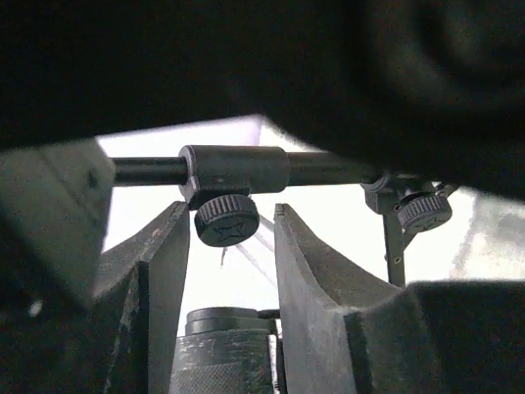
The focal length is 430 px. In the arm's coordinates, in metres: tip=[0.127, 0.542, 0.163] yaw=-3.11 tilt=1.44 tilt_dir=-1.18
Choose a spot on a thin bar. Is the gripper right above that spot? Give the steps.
Thin bar: pixel (139, 170)
Where the gripper would land: (415, 223)
Gap right in the image ~ 0.009 m (measured in the arm's xy plane; from this camera angle, the point appears left of the landing spot)
Gap up in the image ~ 0.009 m
Image right, in the arm's axes = (cos(yaw), sin(yaw)) = (cos(-3.11), sin(-3.11)) = (-1.000, -0.032)
Image up, in the arm's axes = (-sin(yaw), cos(yaw)) = (0.032, -1.000)
Move = gap right * image right + gap up * image up = 0.009 * (-1.000, -0.032) + 0.009 * (0.032, -1.000) = (-0.009, -0.009) m
Target = tip + move = (0.127, 0.542) + (-0.009, -0.009) = (0.118, 0.533) m
Length of the move = sqrt((-0.009)**2 + (-0.009)**2) = 0.013 m
Lined up (within 0.02 m)? 0.013 < 0.02, so yes
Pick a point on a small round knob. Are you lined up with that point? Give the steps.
Small round knob: pixel (226, 221)
Where the gripper would land: (415, 223)
Gap right in the image ~ 0.012 m (measured in the arm's xy plane; from this camera angle, the point appears left of the landing spot)
Gap up in the image ~ -0.005 m
Image right, in the arm's axes = (cos(yaw), sin(yaw)) = (cos(-3.11), sin(-3.11)) = (-1.000, -0.032)
Image up, in the arm's axes = (-sin(yaw), cos(yaw)) = (0.032, -1.000)
Move = gap right * image right + gap up * image up = 0.012 * (-1.000, -0.032) + (-0.005) * (0.032, -1.000) = (-0.012, 0.005) m
Target = tip + move = (0.127, 0.542) + (-0.012, 0.005) = (0.115, 0.547) m
Length of the move = sqrt((-0.012)**2 + 0.005**2) = 0.013 m
Lined up (within 0.02 m)? 0.013 < 0.02, so yes
